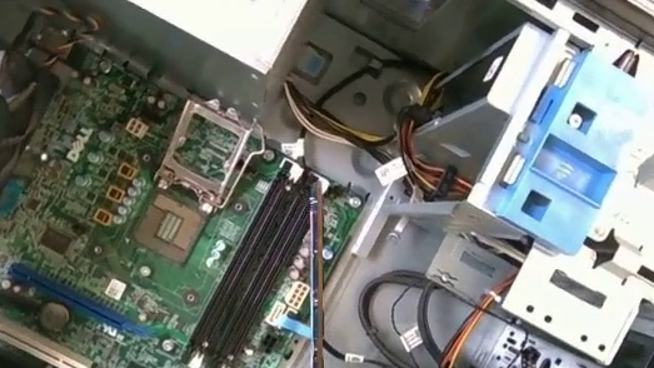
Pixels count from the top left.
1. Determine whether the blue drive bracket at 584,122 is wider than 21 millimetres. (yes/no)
Yes.
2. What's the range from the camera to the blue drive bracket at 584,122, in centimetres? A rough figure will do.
Approx. 22 centimetres.
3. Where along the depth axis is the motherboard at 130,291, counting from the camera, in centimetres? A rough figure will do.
Approx. 36 centimetres.
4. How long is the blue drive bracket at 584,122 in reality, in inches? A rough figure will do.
Approx. 3 inches.
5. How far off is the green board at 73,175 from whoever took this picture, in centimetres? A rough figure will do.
Approx. 35 centimetres.
